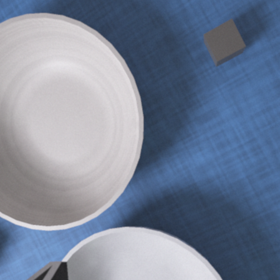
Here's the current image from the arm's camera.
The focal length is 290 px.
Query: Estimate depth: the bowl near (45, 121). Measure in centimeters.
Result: roughly 24.1 cm
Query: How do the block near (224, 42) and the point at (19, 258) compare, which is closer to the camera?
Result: the block near (224, 42)
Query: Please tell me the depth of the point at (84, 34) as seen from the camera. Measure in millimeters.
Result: roughly 200 mm
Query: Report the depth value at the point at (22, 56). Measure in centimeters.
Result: roughly 22.8 cm
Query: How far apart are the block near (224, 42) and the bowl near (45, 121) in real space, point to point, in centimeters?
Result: roughly 15.1 cm
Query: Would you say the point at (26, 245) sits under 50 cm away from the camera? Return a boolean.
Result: true
